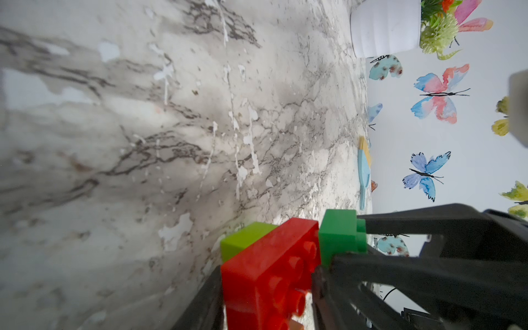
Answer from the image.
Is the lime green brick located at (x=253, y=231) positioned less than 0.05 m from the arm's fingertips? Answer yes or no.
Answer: yes
